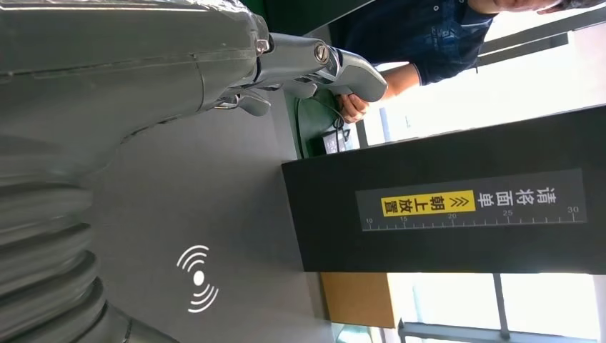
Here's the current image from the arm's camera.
From the camera's viewpoint, the closer of the spot at pixel (396, 148) and the spot at pixel (118, 216) is the spot at pixel (118, 216).
Measured from the camera, the spot at pixel (403, 197) is 339 millimeters away.
Of the spot at pixel (516, 166) and the spot at pixel (409, 240), the one sitting further away is the spot at pixel (409, 240).
The segment joining the spot at pixel (403, 197) and the spot at pixel (516, 166) has a length of 110 millimeters.
The spot at pixel (566, 131) appears at a camera distance of 267 millimeters.
In camera coordinates, the spot at pixel (461, 188) has a depth of 311 millimeters.
The actual distance between the spot at pixel (409, 240) and the spot at pixel (396, 148) is close to 103 millimeters.
